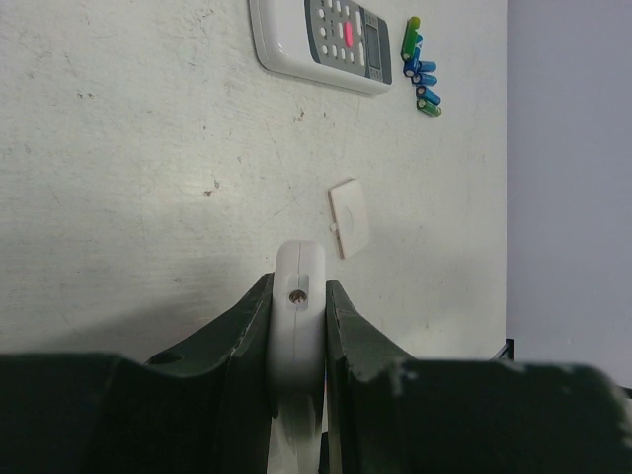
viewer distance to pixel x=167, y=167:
6in
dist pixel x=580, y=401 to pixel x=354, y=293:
9in
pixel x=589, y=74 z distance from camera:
27in
